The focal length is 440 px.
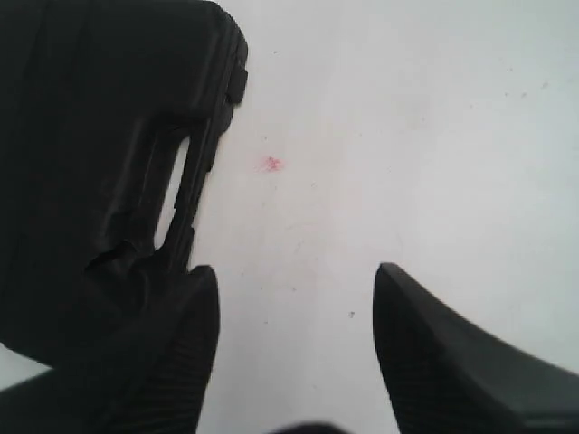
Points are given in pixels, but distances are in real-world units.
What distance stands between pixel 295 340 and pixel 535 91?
0.247 meters

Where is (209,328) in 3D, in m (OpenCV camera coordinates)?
(-0.020, 0.032, 0.110)

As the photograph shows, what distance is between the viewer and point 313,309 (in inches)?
13.06

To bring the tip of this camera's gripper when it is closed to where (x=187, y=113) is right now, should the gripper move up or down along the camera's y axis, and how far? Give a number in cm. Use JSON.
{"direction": "up", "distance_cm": 9.2}

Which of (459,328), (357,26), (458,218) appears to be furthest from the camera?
(357,26)

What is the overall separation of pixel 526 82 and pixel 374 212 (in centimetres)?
14.0

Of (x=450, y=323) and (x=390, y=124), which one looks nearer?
(x=450, y=323)

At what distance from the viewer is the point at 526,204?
0.309 metres

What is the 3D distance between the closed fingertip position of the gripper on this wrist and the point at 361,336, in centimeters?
21.8

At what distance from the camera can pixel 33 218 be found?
1.077 feet

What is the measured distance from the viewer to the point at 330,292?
13.02 inches

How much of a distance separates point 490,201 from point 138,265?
248 millimetres

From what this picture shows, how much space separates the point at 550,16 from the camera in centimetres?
32.1

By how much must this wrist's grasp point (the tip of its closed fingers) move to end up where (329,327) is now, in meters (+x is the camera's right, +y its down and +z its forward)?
(0.028, 0.062, 0.208)

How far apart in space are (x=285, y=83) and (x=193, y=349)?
0.292 m

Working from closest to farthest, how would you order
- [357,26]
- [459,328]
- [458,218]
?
[459,328] → [458,218] → [357,26]

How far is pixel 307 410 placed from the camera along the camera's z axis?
0.324 m

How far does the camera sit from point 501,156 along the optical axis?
1.038 ft

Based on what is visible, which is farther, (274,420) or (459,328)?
(274,420)

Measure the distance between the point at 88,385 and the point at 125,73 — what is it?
0.301m

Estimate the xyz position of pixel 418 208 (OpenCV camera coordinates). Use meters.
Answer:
(0.094, 0.008, 0.324)

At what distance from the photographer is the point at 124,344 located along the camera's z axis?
0.078m

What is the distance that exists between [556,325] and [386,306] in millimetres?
252

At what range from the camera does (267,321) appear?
0.338m

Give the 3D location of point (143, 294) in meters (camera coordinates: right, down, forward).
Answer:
(-0.097, 0.064, 0.299)

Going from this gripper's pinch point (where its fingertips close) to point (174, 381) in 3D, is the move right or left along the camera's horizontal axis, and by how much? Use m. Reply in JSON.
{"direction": "left", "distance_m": 0.023}
